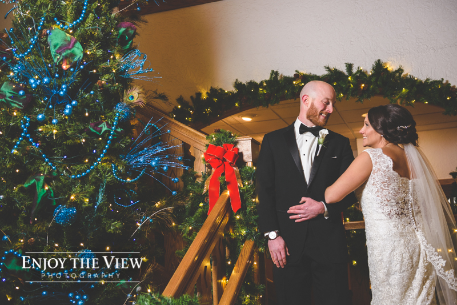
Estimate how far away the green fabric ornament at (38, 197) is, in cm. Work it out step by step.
Edge pixels: (31, 176), (31, 223)
True span ≈ 25.9 cm
Apparent span = 223 - 176 = 47 px
Focal length ≈ 330 px
Depth = focal length * true span / apparent span = 330 * 25.9 / 47 = 181.9 cm
